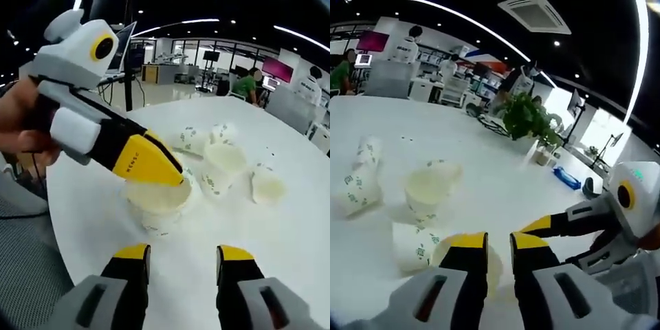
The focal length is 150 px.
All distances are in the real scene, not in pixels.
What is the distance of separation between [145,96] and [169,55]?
7.212 feet

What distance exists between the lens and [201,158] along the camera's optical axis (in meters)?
0.342

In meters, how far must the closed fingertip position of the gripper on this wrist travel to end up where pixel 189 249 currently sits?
0.088

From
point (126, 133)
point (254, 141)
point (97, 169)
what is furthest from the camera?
point (254, 141)

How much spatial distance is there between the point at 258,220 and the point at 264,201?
5.4 centimetres

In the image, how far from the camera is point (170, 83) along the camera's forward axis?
4.120 meters

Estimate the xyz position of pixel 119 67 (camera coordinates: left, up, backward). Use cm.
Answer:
(18.2, 37.0, -43.8)

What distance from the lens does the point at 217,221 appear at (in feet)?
0.717

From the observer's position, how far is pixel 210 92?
142.29 inches

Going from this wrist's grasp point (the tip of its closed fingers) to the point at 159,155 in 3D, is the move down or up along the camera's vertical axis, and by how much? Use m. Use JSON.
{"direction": "up", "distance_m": 0.071}

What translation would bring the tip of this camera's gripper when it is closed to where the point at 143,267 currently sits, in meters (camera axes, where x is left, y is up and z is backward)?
(0.042, 0.000, 0.048)

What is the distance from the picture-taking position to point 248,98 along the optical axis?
5.457 feet

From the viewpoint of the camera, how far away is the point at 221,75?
10.697 feet

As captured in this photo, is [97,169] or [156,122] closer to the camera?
[97,169]

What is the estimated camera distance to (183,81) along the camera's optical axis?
4.206 meters

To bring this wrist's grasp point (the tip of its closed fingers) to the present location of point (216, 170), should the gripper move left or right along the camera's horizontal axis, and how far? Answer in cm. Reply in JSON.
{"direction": "right", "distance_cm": 5.0}

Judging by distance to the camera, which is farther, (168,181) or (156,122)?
(156,122)

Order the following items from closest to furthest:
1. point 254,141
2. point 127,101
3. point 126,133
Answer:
point 126,133
point 254,141
point 127,101

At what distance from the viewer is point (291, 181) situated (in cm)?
29.4

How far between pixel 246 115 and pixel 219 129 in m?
0.454

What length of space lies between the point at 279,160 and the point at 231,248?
17.11 inches

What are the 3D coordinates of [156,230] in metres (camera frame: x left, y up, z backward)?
(0.013, -0.087, -0.178)

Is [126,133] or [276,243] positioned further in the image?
[276,243]

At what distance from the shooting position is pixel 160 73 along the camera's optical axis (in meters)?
3.694

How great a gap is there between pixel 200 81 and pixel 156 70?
1463mm

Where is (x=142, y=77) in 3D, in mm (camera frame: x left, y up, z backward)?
(885, 3041, -4340)

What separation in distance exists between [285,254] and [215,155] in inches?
9.17
